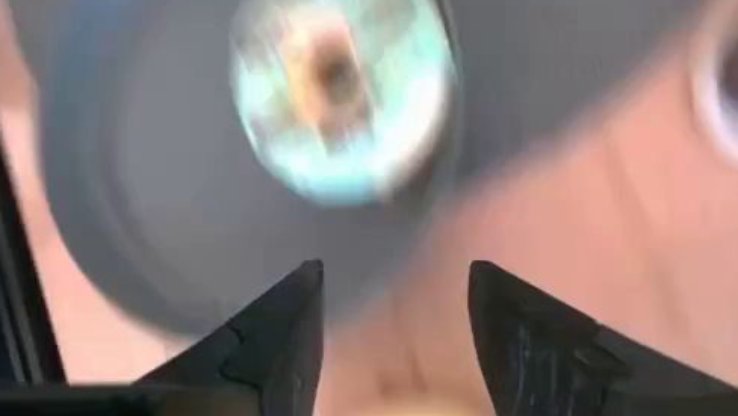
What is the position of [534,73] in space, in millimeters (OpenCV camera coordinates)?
(57, -46, 169)

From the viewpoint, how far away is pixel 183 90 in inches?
8.31

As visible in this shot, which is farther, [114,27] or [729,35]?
[114,27]

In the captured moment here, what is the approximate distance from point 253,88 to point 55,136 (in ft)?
0.400

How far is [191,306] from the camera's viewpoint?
20.4 centimetres

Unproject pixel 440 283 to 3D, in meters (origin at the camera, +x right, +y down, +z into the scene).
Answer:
(0.026, 0.027, 0.181)

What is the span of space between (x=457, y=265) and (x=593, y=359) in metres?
0.113

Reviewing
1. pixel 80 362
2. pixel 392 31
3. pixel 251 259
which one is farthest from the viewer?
pixel 80 362

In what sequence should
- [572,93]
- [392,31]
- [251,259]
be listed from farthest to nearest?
[251,259]
[572,93]
[392,31]

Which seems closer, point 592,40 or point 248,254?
point 592,40

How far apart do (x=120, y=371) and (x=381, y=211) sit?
0.485 feet

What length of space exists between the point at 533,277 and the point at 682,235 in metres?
0.047

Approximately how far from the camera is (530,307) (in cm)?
8.2

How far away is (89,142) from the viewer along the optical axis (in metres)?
0.224

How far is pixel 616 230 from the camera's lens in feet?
0.534

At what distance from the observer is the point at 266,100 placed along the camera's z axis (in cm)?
16.2

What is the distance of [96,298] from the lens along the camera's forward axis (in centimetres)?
23.3

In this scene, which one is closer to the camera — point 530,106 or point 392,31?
point 392,31

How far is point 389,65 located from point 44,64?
17.1 centimetres

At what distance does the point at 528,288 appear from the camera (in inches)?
3.53

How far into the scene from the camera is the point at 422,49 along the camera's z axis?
0.144 metres

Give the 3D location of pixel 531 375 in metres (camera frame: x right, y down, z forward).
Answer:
(0.026, 0.027, 0.080)

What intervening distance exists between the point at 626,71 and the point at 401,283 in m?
0.105
